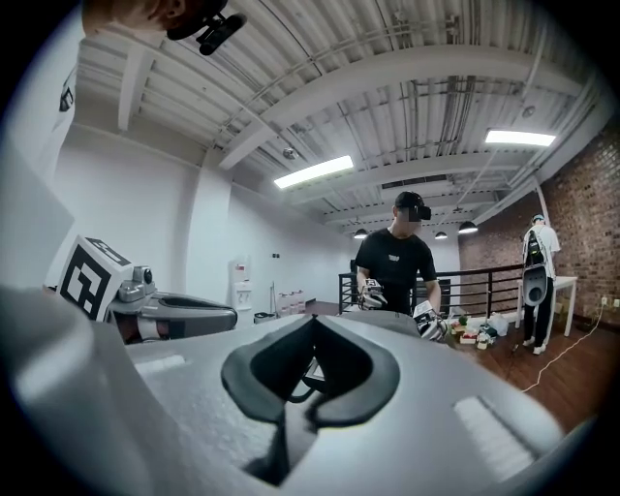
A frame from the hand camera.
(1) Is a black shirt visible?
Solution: Yep.
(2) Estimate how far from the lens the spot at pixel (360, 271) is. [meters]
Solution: 1.0 m.
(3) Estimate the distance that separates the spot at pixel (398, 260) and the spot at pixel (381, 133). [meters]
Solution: 2.0 m.
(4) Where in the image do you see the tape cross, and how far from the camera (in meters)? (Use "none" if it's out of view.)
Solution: none
